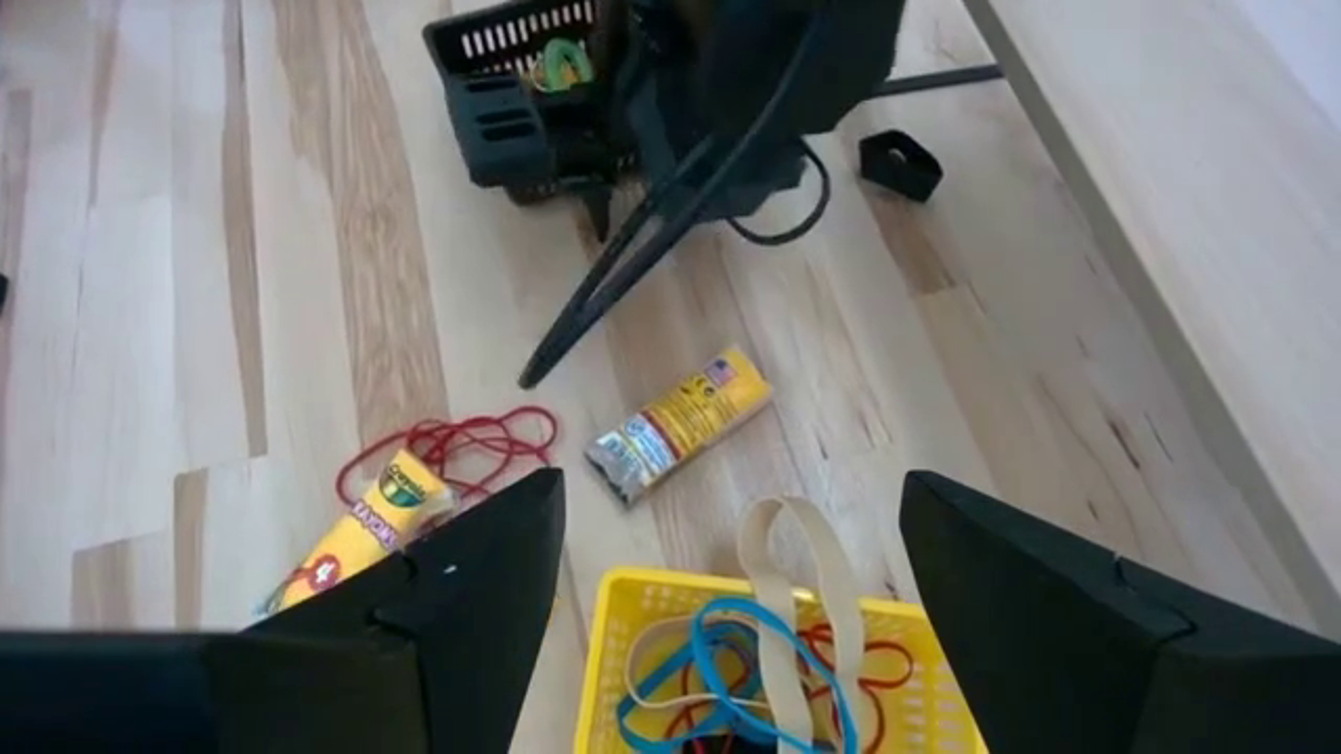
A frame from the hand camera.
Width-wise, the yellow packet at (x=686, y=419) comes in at 3.3 cm.
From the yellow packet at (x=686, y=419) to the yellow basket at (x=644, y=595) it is 8.8 cm.
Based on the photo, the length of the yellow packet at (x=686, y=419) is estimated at 9.2 cm.
